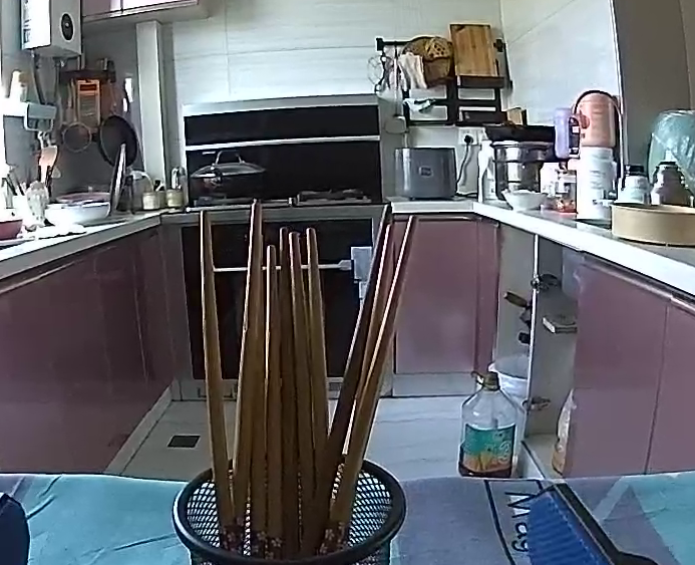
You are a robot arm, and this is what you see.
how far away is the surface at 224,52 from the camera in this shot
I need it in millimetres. 2710 millimetres.
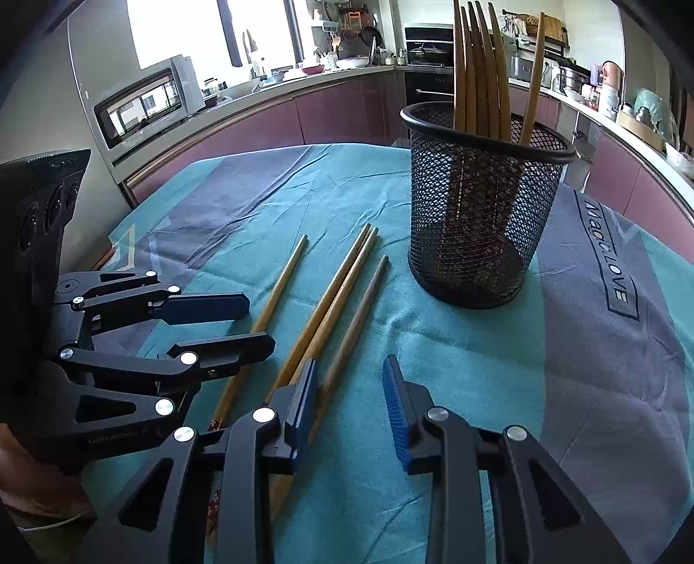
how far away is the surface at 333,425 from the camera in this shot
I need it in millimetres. 111 millimetres.
